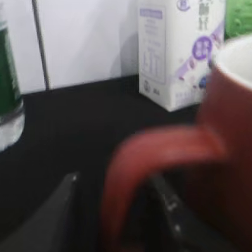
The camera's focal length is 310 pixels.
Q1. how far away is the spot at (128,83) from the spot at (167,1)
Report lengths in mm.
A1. 99 millimetres.

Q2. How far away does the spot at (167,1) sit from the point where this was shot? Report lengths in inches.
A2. 8.6 inches.

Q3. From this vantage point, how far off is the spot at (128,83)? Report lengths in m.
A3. 0.301 metres.

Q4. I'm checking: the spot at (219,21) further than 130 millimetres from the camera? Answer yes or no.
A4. Yes.

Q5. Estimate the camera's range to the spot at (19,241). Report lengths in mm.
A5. 69 millimetres.

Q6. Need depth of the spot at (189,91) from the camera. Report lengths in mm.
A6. 249 millimetres.

